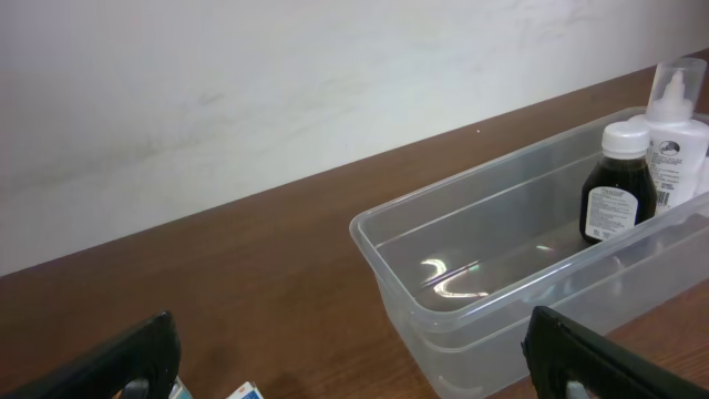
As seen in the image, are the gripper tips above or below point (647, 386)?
above
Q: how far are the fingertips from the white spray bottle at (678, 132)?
0.352 m
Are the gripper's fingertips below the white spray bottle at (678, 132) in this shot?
yes
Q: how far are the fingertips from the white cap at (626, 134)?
0.292 m
